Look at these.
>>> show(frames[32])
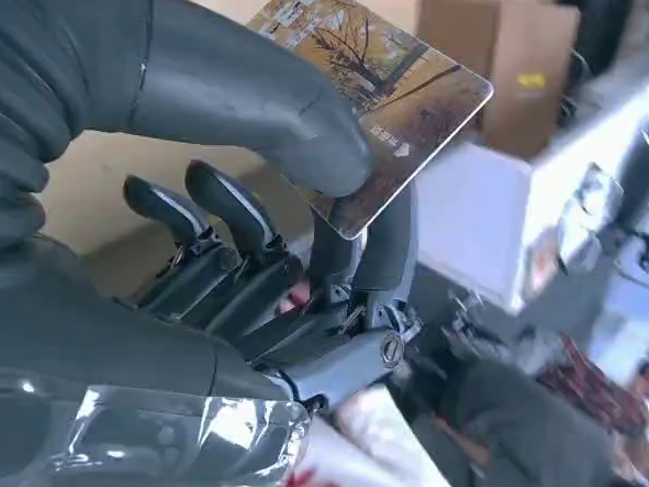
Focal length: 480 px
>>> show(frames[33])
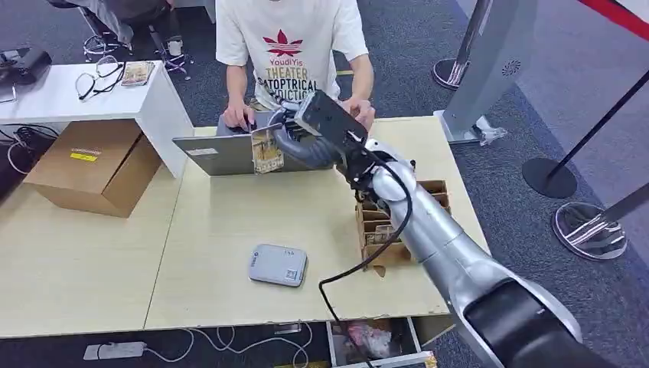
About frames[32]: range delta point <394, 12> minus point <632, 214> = -17.9 cm
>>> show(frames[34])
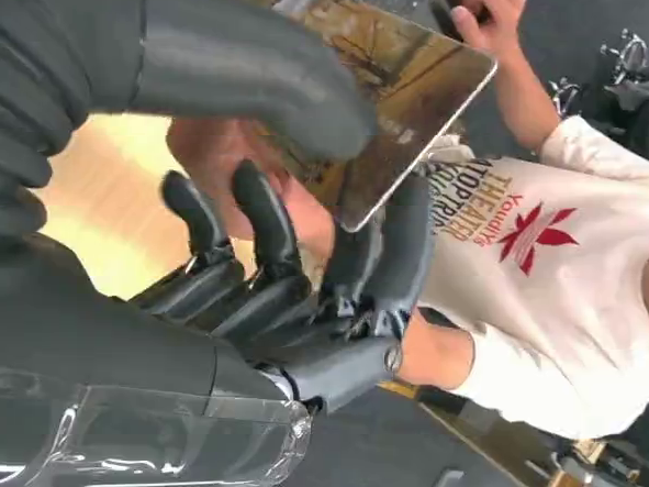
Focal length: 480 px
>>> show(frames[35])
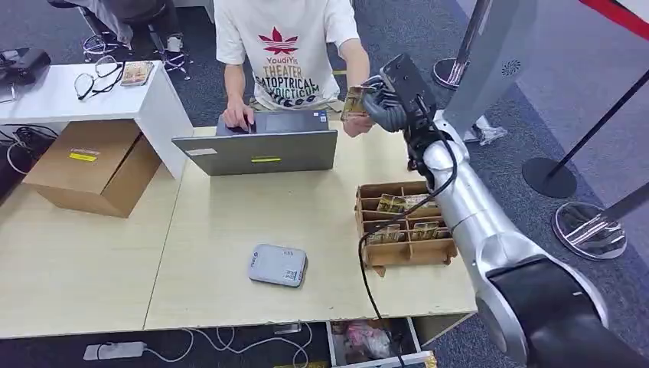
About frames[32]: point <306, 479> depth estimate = 75.8 cm
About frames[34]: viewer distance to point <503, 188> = 74.8 cm
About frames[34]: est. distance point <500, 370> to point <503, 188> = 31.1 cm
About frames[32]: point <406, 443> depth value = 80.8 cm
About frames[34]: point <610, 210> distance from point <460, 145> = 30.3 cm
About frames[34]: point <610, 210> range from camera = 63.2 cm
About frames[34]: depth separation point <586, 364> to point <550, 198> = 11.4 cm
